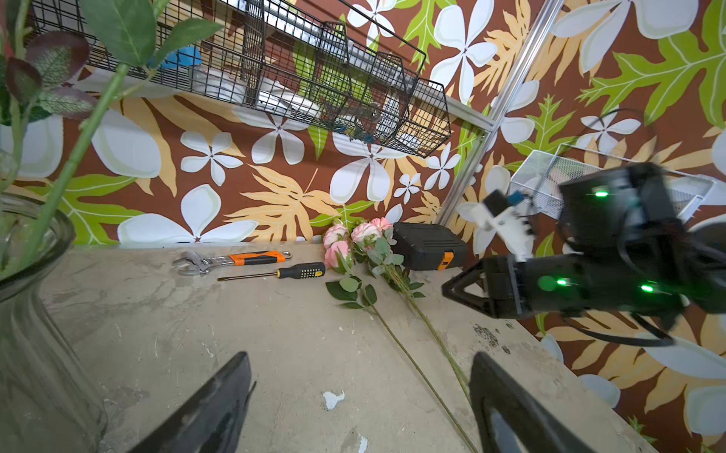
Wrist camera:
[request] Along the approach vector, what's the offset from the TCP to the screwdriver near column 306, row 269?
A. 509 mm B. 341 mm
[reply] B
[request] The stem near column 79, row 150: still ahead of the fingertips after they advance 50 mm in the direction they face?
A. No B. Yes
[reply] B
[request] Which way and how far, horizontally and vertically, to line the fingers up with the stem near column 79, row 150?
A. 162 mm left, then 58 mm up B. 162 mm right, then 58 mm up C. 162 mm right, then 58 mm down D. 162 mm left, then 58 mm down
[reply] A
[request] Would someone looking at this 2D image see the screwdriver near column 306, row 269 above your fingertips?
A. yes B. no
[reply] A
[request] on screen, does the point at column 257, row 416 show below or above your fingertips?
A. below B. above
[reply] A
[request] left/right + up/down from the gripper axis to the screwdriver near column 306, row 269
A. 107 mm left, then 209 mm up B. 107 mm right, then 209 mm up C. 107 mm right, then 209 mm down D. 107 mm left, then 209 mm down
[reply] D
